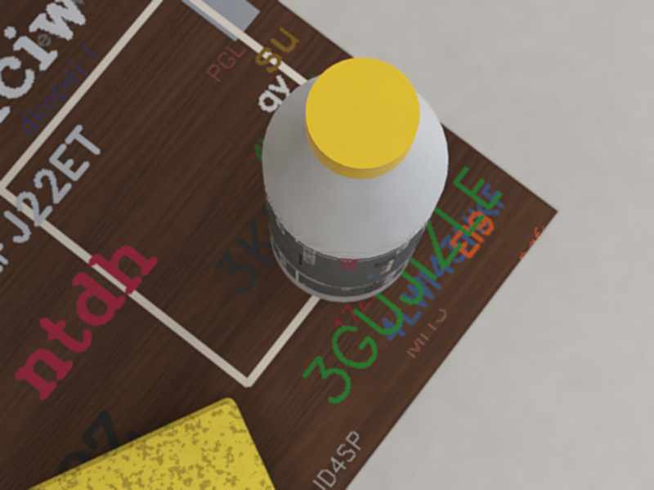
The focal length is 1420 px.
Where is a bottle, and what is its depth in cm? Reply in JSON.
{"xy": [351, 179], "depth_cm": 38.7}
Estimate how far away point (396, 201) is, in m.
0.401
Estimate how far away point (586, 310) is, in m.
1.414
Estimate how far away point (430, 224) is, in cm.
54.0
